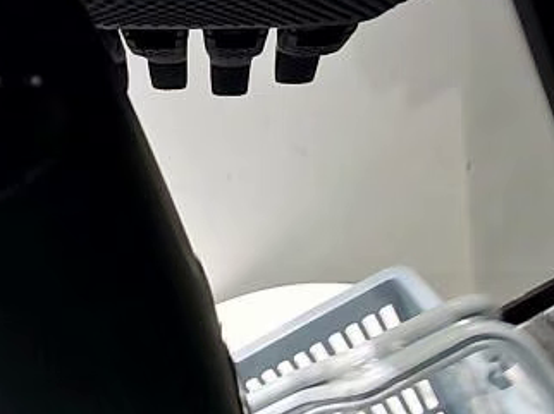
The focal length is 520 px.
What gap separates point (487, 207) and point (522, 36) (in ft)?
0.85

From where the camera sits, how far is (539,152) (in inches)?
33.89

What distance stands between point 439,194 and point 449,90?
162 mm

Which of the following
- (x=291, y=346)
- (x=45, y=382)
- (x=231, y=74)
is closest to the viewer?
(x=45, y=382)

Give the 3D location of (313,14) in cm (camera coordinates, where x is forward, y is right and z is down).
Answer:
(8.4, 0.6, -3.1)

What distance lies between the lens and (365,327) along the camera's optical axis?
42.3 centimetres

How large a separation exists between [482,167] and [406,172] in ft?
0.40

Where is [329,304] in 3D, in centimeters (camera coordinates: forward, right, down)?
(41.9, 3.9, 7.5)

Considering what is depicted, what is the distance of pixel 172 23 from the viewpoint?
3.22 inches

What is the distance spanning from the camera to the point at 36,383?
4.7 cm

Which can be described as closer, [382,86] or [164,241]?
[164,241]

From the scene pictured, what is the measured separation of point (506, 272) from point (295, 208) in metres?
0.39

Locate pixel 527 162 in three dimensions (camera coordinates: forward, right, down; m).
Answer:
(0.863, 0.376, -0.071)

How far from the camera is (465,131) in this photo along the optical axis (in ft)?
2.68

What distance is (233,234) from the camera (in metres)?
0.79

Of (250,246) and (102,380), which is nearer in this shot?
(102,380)

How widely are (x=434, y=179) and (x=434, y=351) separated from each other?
1.947 feet

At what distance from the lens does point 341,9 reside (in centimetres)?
8.2

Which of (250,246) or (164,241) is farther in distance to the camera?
(250,246)

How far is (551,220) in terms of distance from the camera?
0.92m

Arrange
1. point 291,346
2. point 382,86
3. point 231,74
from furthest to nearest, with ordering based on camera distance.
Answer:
point 382,86
point 291,346
point 231,74

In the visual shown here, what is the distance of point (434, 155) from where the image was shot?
2.686 feet

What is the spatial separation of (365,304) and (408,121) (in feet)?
1.43
